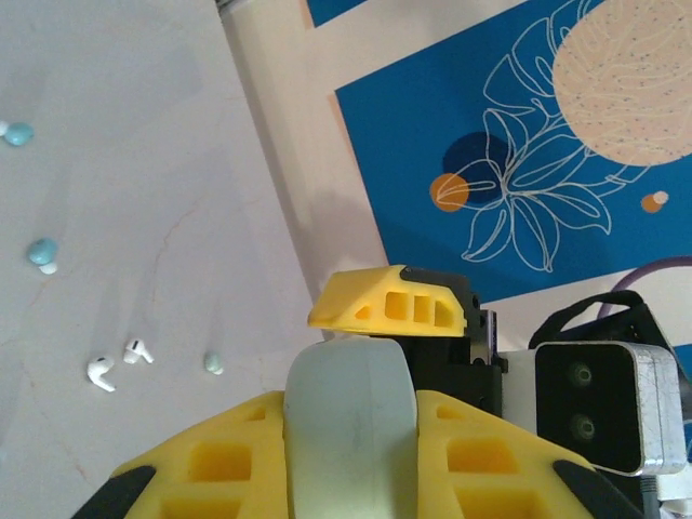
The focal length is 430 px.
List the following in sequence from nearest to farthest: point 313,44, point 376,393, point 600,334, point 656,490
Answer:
point 376,393 → point 656,490 → point 600,334 → point 313,44

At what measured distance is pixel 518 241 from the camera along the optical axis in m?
0.663

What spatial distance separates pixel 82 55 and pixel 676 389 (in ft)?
1.755

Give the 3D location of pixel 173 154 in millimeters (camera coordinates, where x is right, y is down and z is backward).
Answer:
(-208, -126, -508)

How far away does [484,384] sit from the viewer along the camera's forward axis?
7.21 inches

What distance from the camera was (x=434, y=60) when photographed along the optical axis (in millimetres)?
668

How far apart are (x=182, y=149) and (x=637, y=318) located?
49.6cm

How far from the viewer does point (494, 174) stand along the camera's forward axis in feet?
2.170

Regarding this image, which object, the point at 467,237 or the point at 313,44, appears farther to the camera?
the point at 313,44

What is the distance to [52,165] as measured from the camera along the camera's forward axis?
0.365 m

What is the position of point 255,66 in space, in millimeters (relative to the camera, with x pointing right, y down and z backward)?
(-166, -352, -773)

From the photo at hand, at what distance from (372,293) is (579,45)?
0.635 meters

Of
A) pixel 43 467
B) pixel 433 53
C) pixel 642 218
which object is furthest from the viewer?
pixel 433 53

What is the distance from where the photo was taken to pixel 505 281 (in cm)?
67.7

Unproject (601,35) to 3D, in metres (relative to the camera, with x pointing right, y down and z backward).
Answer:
(0.358, -0.314, -0.590)

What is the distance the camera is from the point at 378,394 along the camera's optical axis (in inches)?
3.06

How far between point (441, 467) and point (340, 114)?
2.385ft

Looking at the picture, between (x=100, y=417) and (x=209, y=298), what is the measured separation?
17.8cm

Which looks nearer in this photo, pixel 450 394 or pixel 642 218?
pixel 450 394

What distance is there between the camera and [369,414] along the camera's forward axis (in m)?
0.075

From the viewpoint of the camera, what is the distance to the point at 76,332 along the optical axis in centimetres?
34.4

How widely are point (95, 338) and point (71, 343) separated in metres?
0.021
